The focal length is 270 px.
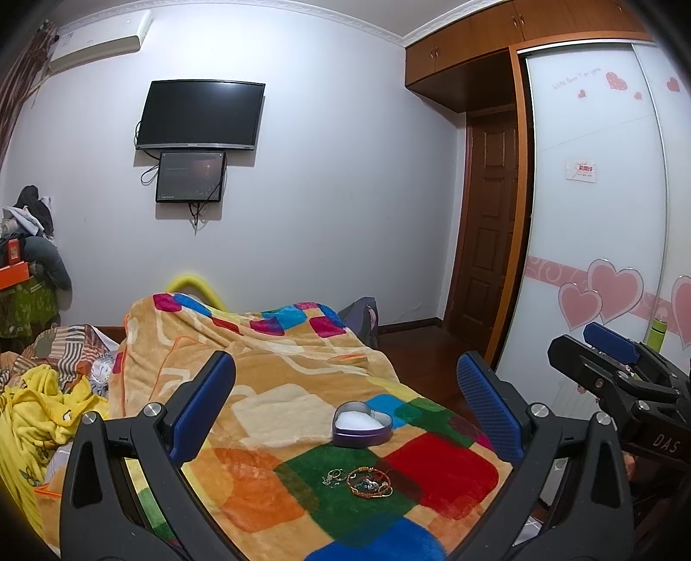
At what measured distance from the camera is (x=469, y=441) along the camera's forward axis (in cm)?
36.7

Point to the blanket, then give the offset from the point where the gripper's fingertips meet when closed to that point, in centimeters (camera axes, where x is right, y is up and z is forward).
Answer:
[277,380], offset (-14.1, -17.5, 37.5)

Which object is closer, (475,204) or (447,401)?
(447,401)

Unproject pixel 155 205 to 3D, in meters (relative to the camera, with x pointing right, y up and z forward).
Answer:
(-1.088, 0.418, 1.188)

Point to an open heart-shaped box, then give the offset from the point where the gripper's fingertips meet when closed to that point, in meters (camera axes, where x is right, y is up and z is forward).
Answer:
(362,425), offset (0.027, -0.210, 0.262)

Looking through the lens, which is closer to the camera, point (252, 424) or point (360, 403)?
point (252, 424)

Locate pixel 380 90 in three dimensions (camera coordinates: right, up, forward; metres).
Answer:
(0.255, 1.396, 1.602)

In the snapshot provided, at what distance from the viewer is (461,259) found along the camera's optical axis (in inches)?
84.65

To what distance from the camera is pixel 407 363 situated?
68.14 inches

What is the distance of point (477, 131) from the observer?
1831 millimetres

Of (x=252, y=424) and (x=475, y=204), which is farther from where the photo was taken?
(x=475, y=204)

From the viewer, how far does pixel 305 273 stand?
171.1 cm

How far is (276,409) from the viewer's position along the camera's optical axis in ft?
1.429

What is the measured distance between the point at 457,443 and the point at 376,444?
0.140 meters

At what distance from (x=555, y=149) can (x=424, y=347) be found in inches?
65.25

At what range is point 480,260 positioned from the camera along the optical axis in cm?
195.7

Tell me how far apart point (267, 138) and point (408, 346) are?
5.782 feet

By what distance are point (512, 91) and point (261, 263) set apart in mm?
2141

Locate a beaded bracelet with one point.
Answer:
[368,481]

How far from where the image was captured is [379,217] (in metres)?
1.859
